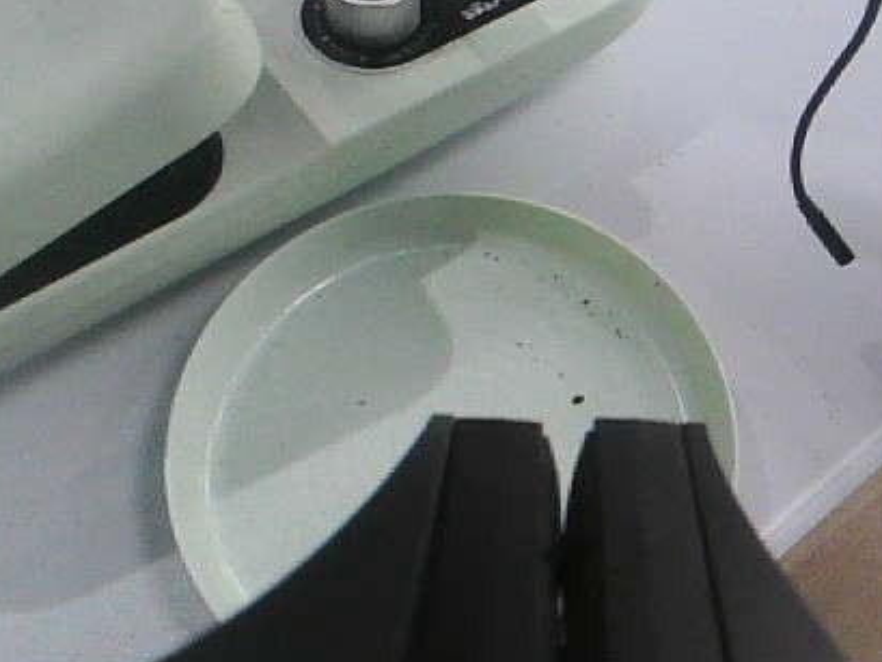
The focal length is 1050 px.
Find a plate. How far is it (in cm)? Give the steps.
Location: (402, 313)
Edge pixels: (166, 447), (682, 304)
Span in pixels = √((682 - 166)² + (447 - 304)²) = 535 px
Actual span ≈ 18.2 cm
Depth = focal length · actual span / span in pixels = 1050 · 18.2 / 535 = 35.7 cm
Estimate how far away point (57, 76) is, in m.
0.285
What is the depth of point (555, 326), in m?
0.393
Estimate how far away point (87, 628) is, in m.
0.325
